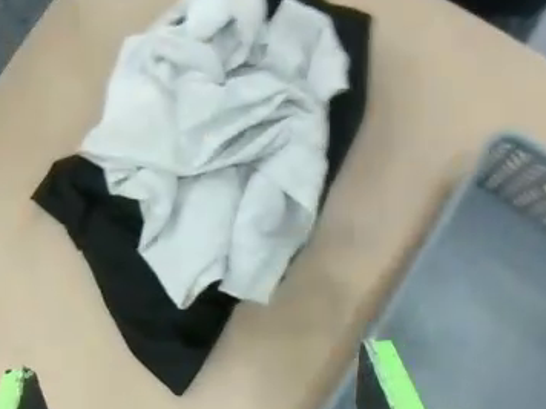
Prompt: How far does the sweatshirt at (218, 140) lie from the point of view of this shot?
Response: 44.7 cm or so.

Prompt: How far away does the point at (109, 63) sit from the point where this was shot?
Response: Its depth is about 54.0 cm.

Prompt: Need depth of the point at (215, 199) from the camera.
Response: Close to 45.2 cm.

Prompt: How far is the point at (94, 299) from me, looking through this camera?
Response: Somewhere near 50.4 cm.

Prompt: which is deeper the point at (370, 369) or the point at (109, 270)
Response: The point at (109, 270) is the farther one.

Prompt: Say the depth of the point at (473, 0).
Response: It's 61.4 cm away.

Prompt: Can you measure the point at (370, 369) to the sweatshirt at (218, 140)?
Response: Roughly 33.9 cm.

